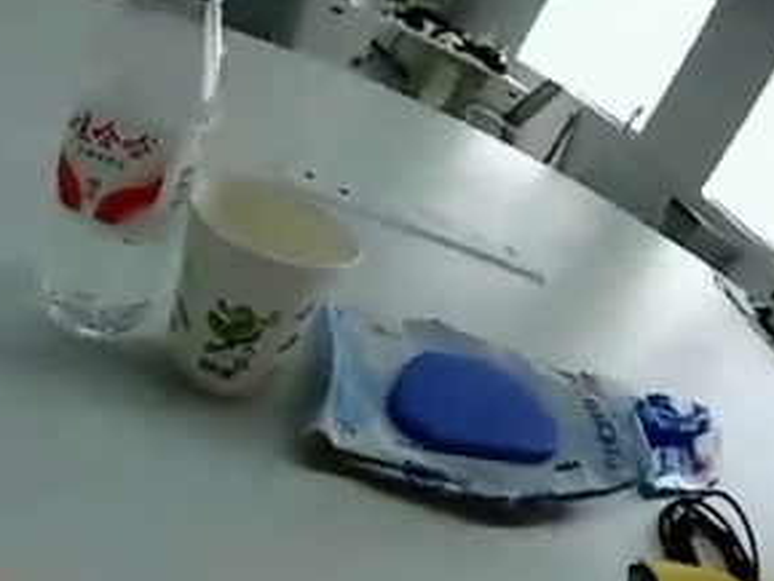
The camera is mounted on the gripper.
(1) Looking through the back of a transparency of this image, is the paper cup at (279, 290) on the left or right of the blue tissue pack at (435, 410)?
A. right B. left
Solution: A. right
(2) To drag a cursor across this photo from the blue tissue pack at (435, 410) to the paper cup at (279, 290), which way would you move the mouse, right or left?
A. right B. left
Solution: B. left
